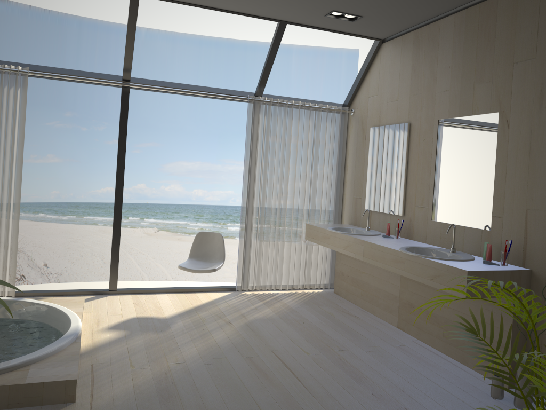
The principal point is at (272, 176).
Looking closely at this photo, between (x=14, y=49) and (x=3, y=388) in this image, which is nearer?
(x=3, y=388)

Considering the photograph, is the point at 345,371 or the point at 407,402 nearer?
the point at 407,402

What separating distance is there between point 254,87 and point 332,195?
10.5m

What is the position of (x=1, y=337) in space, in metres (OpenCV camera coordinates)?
(-1.91, 1.13, 3.33)

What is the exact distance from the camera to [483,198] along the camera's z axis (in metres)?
3.52

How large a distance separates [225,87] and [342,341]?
12351 mm

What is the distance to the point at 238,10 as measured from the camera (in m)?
4.30

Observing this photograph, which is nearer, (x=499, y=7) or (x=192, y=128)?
(x=499, y=7)

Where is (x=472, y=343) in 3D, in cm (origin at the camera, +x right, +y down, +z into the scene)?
(142, 119, 336)

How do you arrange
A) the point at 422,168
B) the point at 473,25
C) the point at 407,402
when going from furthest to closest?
1. the point at 422,168
2. the point at 473,25
3. the point at 407,402

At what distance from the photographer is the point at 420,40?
4333mm

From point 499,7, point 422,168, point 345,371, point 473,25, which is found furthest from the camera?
point 422,168

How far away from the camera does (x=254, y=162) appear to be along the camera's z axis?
503 centimetres

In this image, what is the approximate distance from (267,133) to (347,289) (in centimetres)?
187

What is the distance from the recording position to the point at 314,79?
15.4 metres

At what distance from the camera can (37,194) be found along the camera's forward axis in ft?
44.2

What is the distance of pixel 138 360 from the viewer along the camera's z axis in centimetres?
314

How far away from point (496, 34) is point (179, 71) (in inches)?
492

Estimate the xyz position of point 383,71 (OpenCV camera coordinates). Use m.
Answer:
(1.14, -1.09, 4.87)

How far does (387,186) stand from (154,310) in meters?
2.49

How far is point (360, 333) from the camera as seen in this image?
157 inches

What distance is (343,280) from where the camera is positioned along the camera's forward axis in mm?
5120

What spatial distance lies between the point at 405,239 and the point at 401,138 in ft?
3.13
